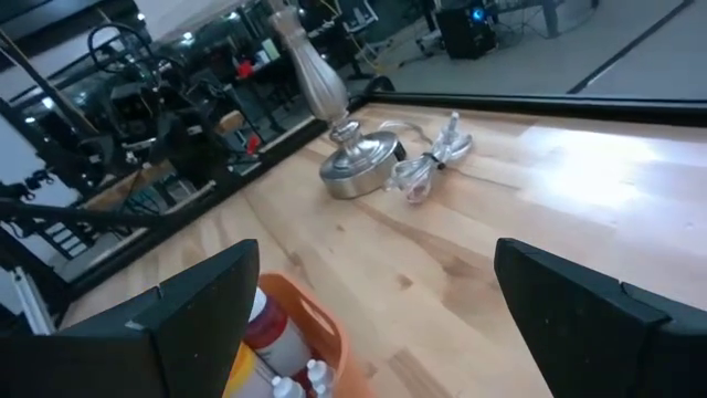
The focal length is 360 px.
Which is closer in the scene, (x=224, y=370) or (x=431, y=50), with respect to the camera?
(x=224, y=370)

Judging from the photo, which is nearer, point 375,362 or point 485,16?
point 375,362

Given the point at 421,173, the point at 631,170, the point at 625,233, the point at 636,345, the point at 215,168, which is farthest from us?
the point at 215,168

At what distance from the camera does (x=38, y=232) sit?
0.639 metres

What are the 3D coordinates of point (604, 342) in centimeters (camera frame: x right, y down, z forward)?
(5.0, 2.9, 7.0)

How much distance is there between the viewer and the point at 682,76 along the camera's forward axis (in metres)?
1.791

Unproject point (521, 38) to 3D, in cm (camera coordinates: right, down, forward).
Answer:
(157.6, -148.0, 331.0)

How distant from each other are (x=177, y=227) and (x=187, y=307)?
72.9 cm

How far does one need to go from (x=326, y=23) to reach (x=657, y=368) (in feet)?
13.891

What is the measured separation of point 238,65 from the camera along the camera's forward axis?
11.396 ft

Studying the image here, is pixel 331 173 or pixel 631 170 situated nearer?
pixel 631 170

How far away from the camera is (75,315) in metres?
0.608

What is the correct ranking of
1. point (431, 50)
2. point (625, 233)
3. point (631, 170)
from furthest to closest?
point (431, 50) > point (631, 170) > point (625, 233)

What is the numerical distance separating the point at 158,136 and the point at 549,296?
0.602m

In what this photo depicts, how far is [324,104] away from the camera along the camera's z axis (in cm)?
46.5

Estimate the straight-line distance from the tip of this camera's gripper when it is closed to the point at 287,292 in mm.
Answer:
187

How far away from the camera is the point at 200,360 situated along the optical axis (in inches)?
2.83

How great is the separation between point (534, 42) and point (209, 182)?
3.272m

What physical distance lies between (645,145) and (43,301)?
2.946ft

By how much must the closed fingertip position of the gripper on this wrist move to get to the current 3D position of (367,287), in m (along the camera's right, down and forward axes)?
(0.004, 0.067, 0.234)

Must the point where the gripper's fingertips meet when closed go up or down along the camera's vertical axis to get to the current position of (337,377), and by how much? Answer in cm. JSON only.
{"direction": "down", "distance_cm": 7.3}

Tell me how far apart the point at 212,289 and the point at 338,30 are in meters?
4.256

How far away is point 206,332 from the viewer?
0.074m

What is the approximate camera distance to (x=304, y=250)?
1.473ft

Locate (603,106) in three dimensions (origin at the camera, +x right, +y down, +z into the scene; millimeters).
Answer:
(270, -98, 382)

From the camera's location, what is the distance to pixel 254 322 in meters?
0.243

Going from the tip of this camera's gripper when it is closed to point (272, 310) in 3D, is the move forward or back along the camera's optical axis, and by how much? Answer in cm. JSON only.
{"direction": "forward", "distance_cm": 13.9}
